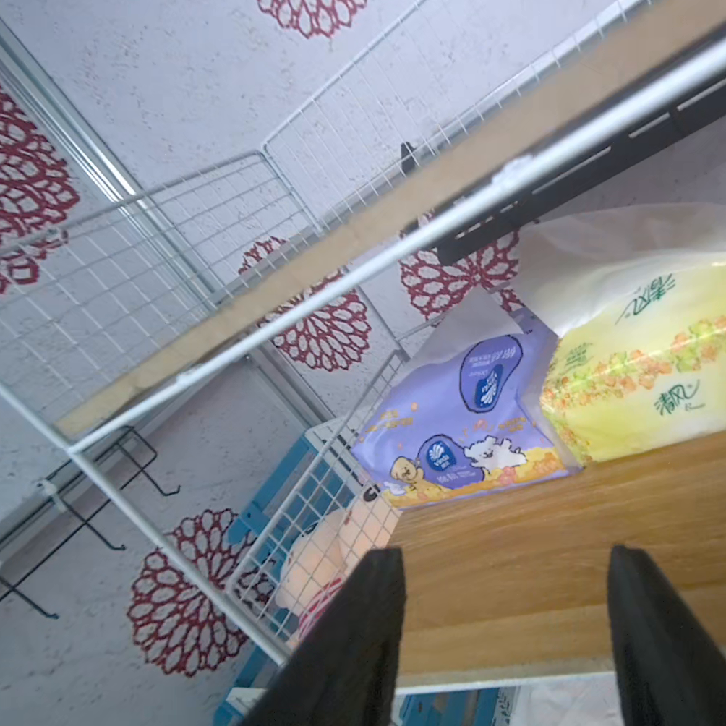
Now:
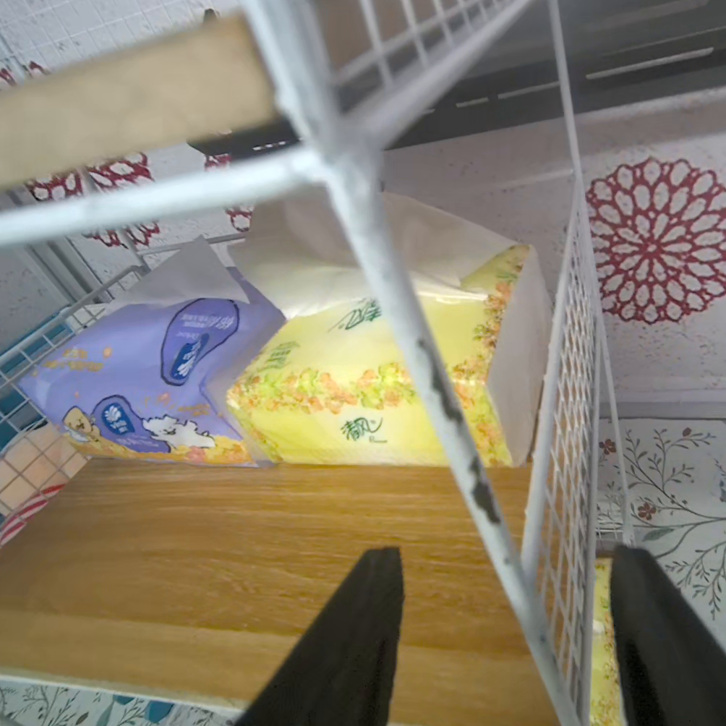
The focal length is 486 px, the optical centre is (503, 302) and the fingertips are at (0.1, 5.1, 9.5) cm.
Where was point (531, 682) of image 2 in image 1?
out of view
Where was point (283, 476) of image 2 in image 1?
[592, 477]
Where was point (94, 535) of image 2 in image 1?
[439, 565]
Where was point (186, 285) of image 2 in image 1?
[462, 338]
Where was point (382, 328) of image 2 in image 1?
[674, 299]
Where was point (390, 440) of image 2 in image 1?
[709, 402]
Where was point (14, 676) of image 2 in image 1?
[427, 680]
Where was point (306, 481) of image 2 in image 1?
[618, 475]
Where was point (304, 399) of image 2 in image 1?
[616, 383]
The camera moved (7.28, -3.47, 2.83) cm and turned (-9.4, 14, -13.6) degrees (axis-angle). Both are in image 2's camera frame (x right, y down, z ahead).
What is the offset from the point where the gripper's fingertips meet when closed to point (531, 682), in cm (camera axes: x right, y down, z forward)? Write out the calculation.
Match in image 1: out of view, so can't triangulate
Depth ≈ 13.9 cm
Right of the camera ≈ 0.8 cm
Down from the camera ≈ 10.2 cm
Offset = (right, down, depth) - fingertips = (0.8, 10.2, 13.9) - (0.1, 5.1, 9.5) = (0.7, 5.1, 4.4) cm
Between the fingers? no
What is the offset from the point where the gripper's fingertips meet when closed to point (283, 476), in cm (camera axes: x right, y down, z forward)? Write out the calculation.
Match in image 1: (592, 477)
Lens distortion: small
Corrected for the turn = (592, 477) rotated by (9.4, -14, 13.6) degrees = (440, 392)
Disparity in x = 440 - 283 = 157 px
Pixels from centre = 440 - 503 = -63 px
Depth = (focal length * move right - pixels from centre * move ahead) / disparity = (486 * 7.28 - (-63) * 2.83) / 157 = (3538.08 - (-178.29)) / 157 = 3716.37 / 157 = 23.7 cm
Right of the camera ≈ -10.8 cm
Down from the camera ≈ 7.9 cm
Offset = (right, down, depth) - fingertips = (-10.8, 7.9, 23.7) - (0.1, 5.1, 9.5) = (-10.9, 2.8, 14.2) cm
Between the fingers? no
